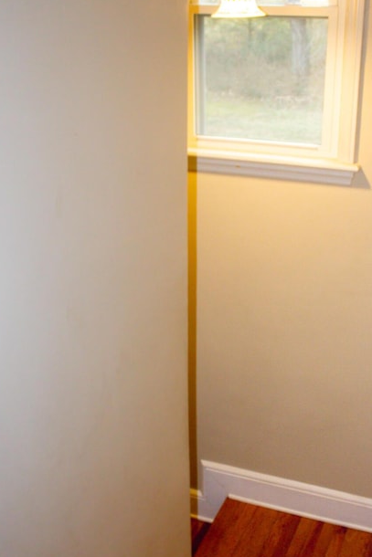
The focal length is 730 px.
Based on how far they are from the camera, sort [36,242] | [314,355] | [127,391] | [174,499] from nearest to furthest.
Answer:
[36,242] < [127,391] < [174,499] < [314,355]

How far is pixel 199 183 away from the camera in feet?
10.4

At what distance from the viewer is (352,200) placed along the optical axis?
2.92 metres

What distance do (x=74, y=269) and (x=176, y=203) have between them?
528 millimetres

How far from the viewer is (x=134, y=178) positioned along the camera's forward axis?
6.99ft

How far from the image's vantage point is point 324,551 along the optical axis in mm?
3294

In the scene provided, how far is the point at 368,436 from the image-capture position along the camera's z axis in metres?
3.22

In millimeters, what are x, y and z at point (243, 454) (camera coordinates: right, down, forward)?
(287, 879, 3573)

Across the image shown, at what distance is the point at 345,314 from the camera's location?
3085 millimetres

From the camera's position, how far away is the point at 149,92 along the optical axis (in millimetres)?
2111

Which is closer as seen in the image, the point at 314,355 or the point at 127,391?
the point at 127,391

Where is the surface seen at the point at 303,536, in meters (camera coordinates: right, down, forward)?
(0.57, 1.24, 3.40)

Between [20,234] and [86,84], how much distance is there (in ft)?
1.39

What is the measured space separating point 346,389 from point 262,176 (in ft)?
3.31

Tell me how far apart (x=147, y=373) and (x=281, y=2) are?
60.3 inches

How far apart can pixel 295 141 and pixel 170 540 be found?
1.68 m

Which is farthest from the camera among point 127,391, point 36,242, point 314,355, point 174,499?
point 314,355

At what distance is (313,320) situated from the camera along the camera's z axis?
316 cm

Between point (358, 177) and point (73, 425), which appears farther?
point (358, 177)

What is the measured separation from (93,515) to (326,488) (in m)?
1.54

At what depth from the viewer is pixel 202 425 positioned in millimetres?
3617

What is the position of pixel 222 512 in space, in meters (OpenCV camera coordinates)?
(0.18, 1.18, 3.59)

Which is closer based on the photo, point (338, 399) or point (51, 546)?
point (51, 546)
